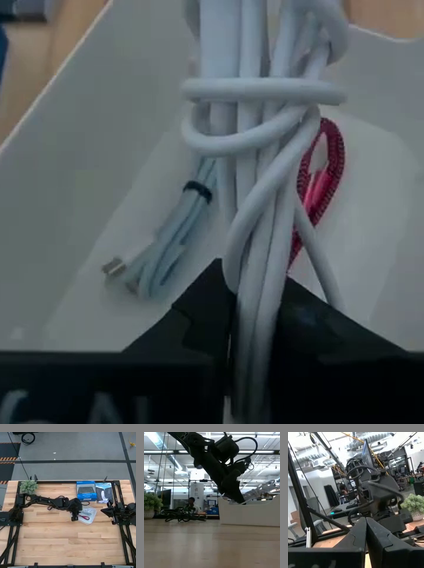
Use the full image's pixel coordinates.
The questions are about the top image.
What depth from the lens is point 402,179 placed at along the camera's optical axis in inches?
7.30

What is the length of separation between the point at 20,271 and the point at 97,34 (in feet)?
0.276

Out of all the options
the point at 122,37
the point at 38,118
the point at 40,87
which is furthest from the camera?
the point at 40,87

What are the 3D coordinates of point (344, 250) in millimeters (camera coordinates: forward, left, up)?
(172, -60, -17)

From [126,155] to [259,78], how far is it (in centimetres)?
10.5

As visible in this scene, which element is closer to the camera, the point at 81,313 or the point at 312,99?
the point at 312,99

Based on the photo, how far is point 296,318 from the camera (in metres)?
0.071

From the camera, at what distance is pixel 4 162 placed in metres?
0.107

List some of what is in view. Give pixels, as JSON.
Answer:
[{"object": "grey-blue cable", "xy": [171, 241]}, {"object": "white cable", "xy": [269, 177]}]

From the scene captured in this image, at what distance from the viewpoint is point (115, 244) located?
0.570 ft

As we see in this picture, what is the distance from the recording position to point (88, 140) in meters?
0.140

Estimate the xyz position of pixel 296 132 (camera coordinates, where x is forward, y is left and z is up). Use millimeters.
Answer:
(80, -18, 17)

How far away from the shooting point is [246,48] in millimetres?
76

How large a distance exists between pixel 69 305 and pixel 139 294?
1.24 inches

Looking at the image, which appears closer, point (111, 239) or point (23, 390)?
point (23, 390)

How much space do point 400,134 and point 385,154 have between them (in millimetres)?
13

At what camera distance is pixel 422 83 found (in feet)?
0.530

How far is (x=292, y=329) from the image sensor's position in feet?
0.228
